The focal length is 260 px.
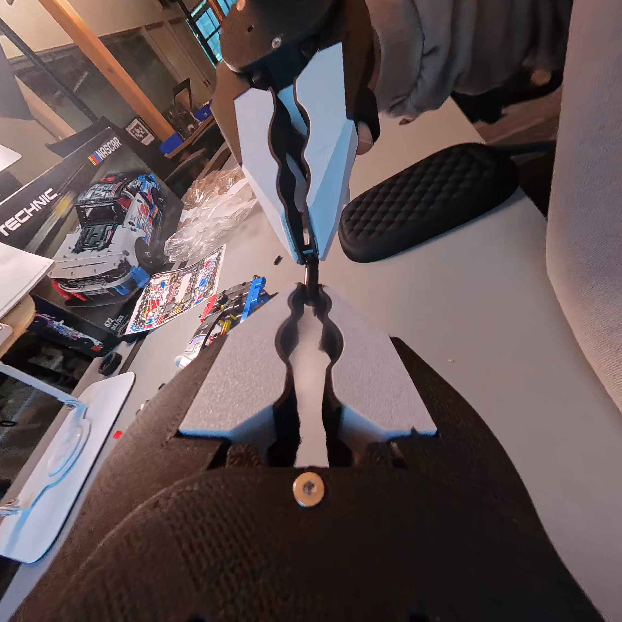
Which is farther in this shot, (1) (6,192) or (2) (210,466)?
(1) (6,192)

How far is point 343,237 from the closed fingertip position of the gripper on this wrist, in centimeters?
18.1

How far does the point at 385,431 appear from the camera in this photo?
6.4cm

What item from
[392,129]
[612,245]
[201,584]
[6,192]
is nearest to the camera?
[201,584]

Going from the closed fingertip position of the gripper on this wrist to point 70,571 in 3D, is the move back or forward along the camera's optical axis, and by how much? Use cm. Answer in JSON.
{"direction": "back", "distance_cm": 10.9}

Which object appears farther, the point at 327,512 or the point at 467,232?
the point at 467,232

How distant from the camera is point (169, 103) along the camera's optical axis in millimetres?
4715

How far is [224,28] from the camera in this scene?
152 millimetres

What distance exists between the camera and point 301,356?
26.5 centimetres

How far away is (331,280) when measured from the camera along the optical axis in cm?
30.9

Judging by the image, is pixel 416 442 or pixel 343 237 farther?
pixel 343 237

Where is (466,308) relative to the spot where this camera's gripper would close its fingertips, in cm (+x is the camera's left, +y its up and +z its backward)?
(-12.2, -1.3, -5.2)

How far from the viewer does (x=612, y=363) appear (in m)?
0.131

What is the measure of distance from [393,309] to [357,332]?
15.5cm

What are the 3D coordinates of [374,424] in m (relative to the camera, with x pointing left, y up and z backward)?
(-0.016, -0.029, -0.066)

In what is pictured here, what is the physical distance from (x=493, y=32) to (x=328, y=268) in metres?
0.230

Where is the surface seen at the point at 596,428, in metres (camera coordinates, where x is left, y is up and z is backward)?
(-0.147, -0.060, -0.134)

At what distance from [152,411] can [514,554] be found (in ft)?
0.263

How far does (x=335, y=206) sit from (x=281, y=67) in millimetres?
89

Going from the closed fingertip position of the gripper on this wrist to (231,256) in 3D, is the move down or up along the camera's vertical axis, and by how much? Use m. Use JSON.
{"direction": "up", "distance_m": 0.088}

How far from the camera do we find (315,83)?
12.8cm

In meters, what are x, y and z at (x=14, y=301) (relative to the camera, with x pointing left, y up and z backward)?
(0.392, 0.013, -0.345)

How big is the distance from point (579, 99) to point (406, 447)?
0.199 m

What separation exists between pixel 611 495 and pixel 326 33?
10.11 inches

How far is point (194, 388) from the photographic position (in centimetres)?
7.5

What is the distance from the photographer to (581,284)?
147 mm

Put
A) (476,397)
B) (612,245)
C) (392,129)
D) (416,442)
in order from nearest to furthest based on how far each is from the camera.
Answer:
(416,442) → (612,245) → (476,397) → (392,129)
